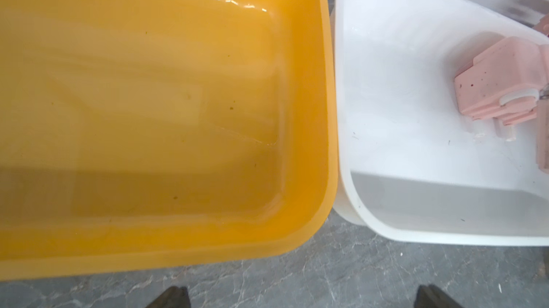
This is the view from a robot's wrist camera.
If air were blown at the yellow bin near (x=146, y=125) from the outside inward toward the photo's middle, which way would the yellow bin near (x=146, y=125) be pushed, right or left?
right
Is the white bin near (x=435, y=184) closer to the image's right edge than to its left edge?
yes
